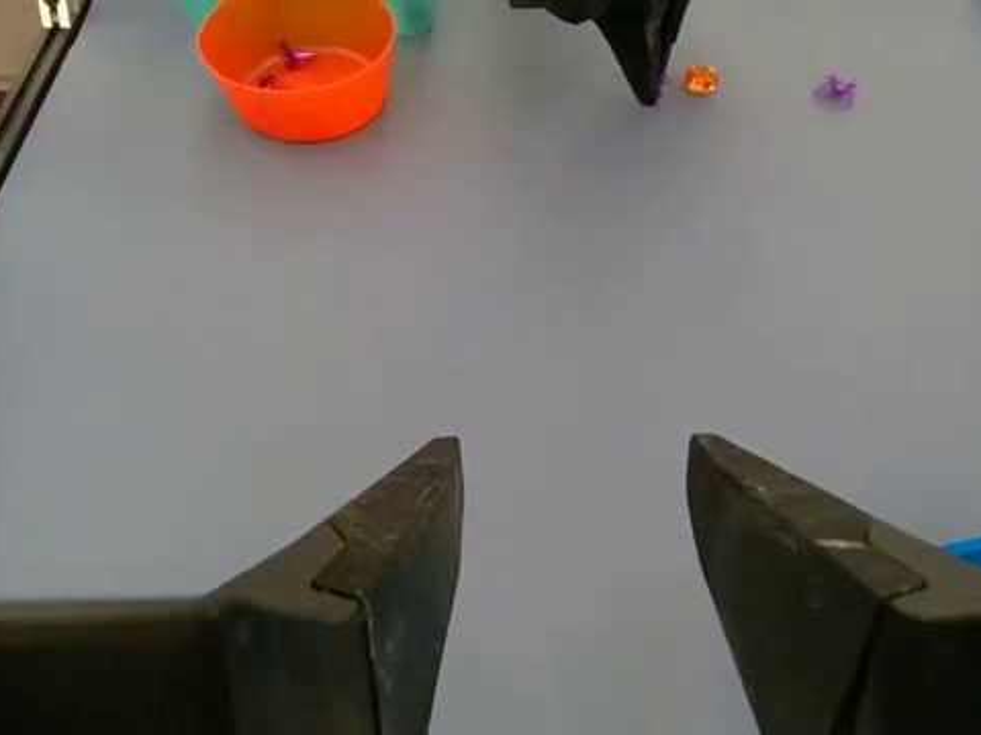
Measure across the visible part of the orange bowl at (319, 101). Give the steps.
Physical size ≈ 11.0 cm
Opposite edges: (209, 70), (389, 70)
Size in pixels = 389 − 209 = 180 px
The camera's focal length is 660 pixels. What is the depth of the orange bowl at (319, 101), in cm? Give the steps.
Distance = focal length × physical size ÷ size in pixels = 660 × 11.0 ÷ 180 = 40.3 cm
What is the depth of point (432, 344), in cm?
33.9
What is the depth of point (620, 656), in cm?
26.4
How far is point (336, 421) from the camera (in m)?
0.31
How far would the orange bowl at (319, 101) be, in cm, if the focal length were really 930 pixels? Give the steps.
Distance = focal length × physical size ÷ size in pixels = 930 × 11.0 ÷ 180 = 56.8 cm
